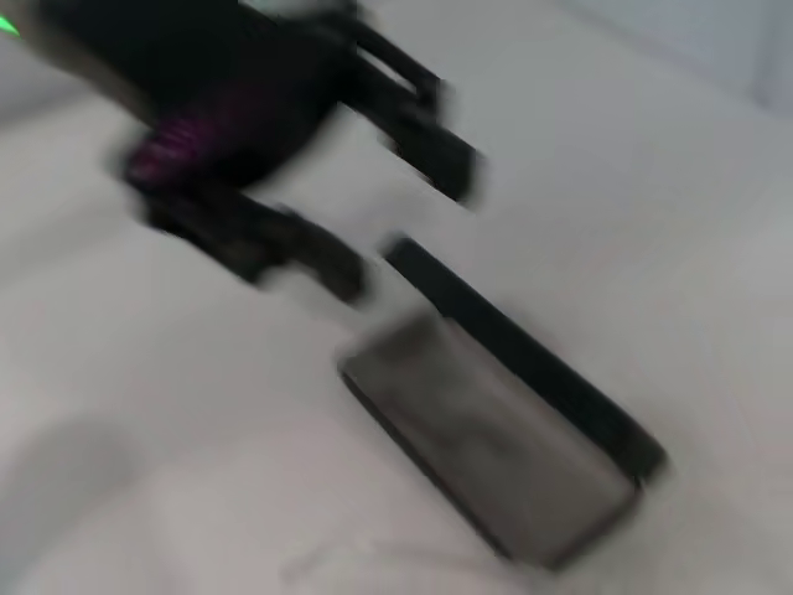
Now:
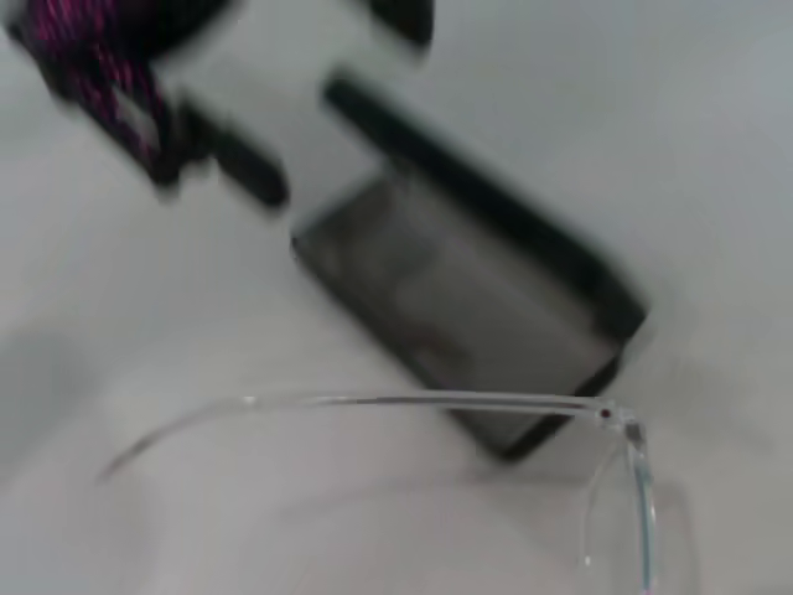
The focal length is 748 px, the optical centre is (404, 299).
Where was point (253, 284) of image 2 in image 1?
[296, 399]
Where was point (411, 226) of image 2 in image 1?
[448, 356]
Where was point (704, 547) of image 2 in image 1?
out of view
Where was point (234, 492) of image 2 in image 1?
out of view
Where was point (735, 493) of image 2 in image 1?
out of view
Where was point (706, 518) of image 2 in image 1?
out of view
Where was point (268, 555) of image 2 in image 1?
out of view
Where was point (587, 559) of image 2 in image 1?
out of view
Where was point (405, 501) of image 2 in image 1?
out of view
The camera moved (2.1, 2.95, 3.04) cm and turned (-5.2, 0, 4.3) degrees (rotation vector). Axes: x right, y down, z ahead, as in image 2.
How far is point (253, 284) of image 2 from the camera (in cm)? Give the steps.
In image 1: (296, 399)
Lens distortion: small
Without the rotation = (296, 399) rotated by (5.2, 0, -4.3) degrees = (302, 338)
Disparity in y = 338 - 284 = 54 px
Pixels from centre = 338 - 299 = 39 px
Depth = (focal length * move down - pixels from centre * move ahead) / disparity = (748 * 2.95 - 39 * 3.04) / 54 = (2206.6 - 118.56) / 54 = 2088.04 / 54 = 38.7 cm
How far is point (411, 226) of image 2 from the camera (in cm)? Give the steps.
In image 1: (448, 356)
Lens distortion: small
Without the rotation = (448, 356) rotated by (5.2, 0, -4.3) degrees = (449, 285)
Disparity in y = 285 - 226 = 59 px
Pixels from centre = 285 - 299 = -14 px
Depth = (focal length * move down - pixels from centre * move ahead) / disparity = (748 * 2.95 - (-14) * 3.04) / 59 = (2206.6 - (-42.56)) / 59 = 2249.16 / 59 = 38.1 cm
